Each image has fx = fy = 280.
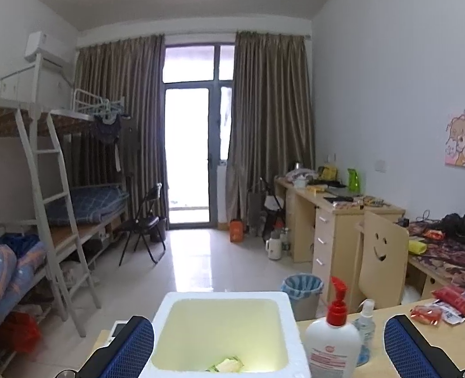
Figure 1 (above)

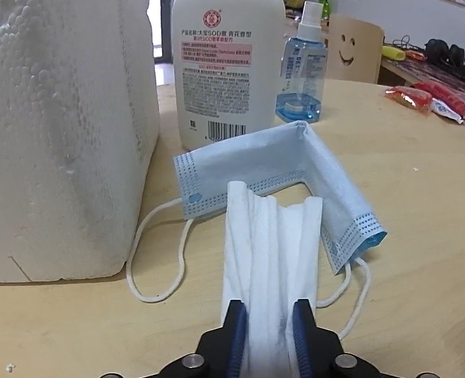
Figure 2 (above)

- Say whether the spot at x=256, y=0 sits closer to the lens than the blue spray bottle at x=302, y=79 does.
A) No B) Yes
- B
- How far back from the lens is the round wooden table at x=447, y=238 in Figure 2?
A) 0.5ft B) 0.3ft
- A
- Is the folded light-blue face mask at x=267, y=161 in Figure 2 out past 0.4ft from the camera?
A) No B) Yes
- B
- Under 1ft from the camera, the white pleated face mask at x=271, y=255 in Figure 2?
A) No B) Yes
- B
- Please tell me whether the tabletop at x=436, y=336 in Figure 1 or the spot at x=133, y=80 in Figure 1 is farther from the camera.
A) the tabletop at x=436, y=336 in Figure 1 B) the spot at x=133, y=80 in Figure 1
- B
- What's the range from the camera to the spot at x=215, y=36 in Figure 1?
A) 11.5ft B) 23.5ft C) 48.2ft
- A
